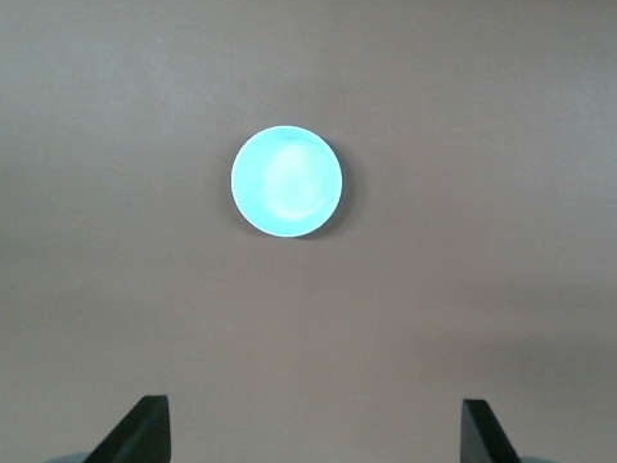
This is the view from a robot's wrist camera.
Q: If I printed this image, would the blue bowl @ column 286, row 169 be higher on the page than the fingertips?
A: yes
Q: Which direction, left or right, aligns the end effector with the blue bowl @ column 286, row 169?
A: left
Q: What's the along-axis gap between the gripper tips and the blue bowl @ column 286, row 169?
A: 42.4 centimetres
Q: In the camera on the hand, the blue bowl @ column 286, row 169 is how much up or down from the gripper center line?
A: up by 8.1 centimetres
